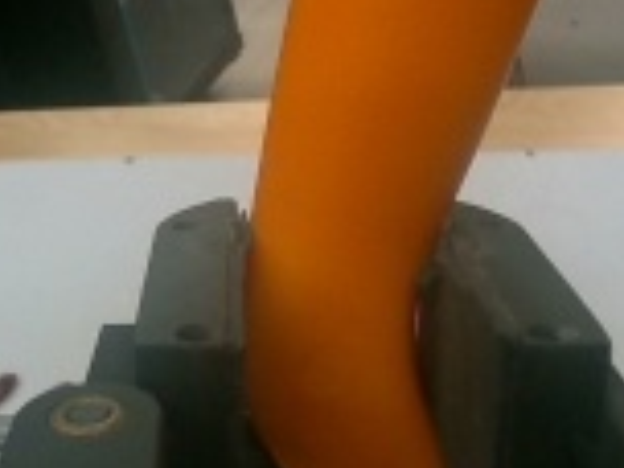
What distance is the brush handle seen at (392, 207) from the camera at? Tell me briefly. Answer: Depth: 0.087 meters.
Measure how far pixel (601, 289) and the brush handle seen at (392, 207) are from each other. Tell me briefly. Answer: Straight line: 0.252 meters.
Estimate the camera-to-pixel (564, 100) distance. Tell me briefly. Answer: 0.478 meters or so.
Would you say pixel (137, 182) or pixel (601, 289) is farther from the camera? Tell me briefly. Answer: Pixel (137, 182) is farther.
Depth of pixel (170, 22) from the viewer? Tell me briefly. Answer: Somewhere near 1.861 meters.
